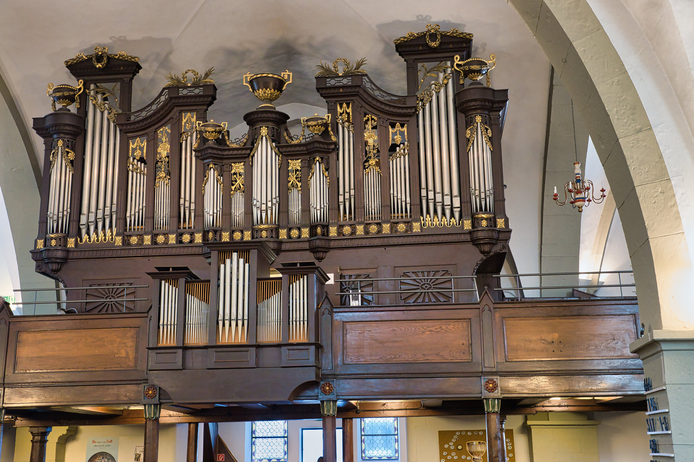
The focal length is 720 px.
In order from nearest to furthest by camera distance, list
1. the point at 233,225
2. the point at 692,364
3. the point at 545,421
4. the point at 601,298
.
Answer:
1. the point at 692,364
2. the point at 601,298
3. the point at 233,225
4. the point at 545,421

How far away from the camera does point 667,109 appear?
470 centimetres

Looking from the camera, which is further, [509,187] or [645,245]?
[509,187]

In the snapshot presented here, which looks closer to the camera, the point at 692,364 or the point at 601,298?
the point at 692,364

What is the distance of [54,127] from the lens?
12.1 m

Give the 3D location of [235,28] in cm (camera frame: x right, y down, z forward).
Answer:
(-210, -383, 1348)

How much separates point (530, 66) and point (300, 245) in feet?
17.5

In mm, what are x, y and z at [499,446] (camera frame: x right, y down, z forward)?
(1945, 2753, 9117)

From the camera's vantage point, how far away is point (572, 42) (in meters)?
4.94

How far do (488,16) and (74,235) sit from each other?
775 centimetres

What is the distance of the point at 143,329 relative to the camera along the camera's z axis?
9.79 metres

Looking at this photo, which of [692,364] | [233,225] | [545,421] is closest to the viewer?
[692,364]

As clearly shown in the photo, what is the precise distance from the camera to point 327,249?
35.9 feet

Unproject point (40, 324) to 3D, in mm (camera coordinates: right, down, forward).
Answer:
(-4260, 1297, 9961)

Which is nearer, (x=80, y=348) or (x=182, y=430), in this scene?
(x=80, y=348)

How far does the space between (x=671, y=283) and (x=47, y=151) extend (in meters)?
10.5

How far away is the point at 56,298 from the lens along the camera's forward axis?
13.2 m

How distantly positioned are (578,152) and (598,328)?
545 centimetres

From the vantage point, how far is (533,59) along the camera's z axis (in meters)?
12.6

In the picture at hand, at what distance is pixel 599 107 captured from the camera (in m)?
4.93

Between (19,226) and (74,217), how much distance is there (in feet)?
9.75

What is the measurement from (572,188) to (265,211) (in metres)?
4.98

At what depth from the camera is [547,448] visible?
13438 mm
